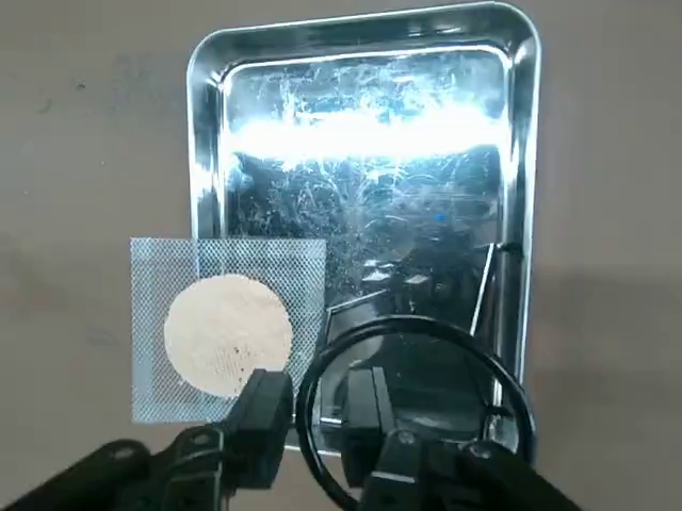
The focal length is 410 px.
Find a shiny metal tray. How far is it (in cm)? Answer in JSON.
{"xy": [375, 133], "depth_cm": 25.1}
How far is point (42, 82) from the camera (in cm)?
30.6
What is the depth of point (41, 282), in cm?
32.9
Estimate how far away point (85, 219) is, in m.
0.311
